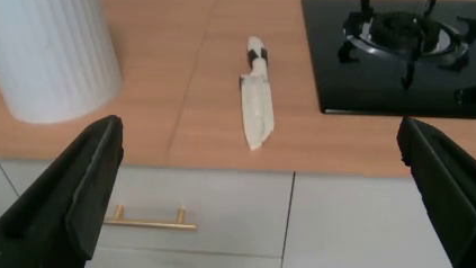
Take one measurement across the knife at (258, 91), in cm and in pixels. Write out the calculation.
Real size ≈ 4.0 cm
Endpoints: (241, 93), (270, 91)
Size in pixels = √((270 - 241)² + (93 - 91)²) = 29 px
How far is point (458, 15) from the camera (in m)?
0.70
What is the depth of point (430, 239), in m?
0.52
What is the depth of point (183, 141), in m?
0.45
